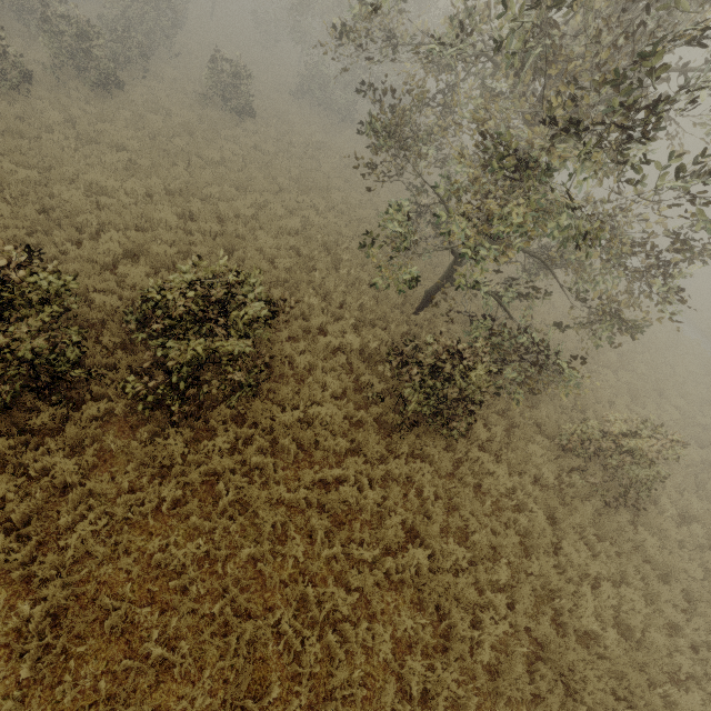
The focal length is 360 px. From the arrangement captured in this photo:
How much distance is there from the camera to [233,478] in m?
6.64

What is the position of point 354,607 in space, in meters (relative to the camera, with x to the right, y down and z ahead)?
(-0.01, 4.40, 6.22)

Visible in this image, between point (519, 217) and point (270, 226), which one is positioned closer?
point (519, 217)

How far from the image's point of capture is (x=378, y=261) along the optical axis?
14.3 m

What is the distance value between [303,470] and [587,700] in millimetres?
6374

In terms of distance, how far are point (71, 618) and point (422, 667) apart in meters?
5.09

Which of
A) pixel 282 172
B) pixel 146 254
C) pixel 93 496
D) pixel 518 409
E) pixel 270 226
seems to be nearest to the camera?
pixel 93 496

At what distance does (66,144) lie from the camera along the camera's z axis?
12070 mm

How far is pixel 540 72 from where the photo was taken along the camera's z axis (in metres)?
6.30

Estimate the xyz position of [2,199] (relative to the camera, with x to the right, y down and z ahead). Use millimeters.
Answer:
(-9224, -4082, 9297)

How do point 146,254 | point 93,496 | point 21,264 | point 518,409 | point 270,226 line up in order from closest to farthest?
point 21,264, point 93,496, point 146,254, point 518,409, point 270,226

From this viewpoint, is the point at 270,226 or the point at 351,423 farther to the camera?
the point at 270,226

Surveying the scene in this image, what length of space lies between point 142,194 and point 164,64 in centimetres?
1524

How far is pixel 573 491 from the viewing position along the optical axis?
970cm

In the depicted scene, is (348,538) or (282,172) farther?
(282,172)

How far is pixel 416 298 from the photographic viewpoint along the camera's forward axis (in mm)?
13156

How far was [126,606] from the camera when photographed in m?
5.16

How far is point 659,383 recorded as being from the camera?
51.7 ft

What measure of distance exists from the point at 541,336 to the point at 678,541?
24.8ft

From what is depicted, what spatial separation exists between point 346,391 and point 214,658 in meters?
5.81

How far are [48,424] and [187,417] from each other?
2321 mm

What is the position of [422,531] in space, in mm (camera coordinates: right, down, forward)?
(1390, 3641, 7352)

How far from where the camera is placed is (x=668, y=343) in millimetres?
20641
